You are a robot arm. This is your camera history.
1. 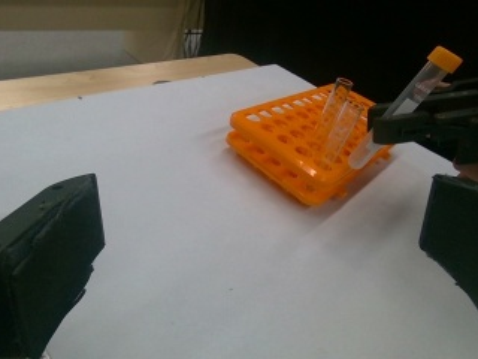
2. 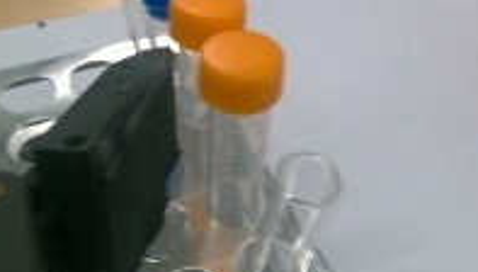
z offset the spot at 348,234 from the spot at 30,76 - 4.6 cm
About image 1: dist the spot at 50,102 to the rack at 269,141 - 27.4 cm
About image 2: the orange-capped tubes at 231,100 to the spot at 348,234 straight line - 13.9 cm
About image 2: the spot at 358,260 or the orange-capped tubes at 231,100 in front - the orange-capped tubes at 231,100
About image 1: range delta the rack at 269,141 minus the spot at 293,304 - 7.5 cm
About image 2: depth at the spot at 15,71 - 19.8 cm
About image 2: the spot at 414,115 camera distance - 29.4 cm
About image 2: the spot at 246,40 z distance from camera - 12.9 cm
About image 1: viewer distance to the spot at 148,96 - 41.7 cm
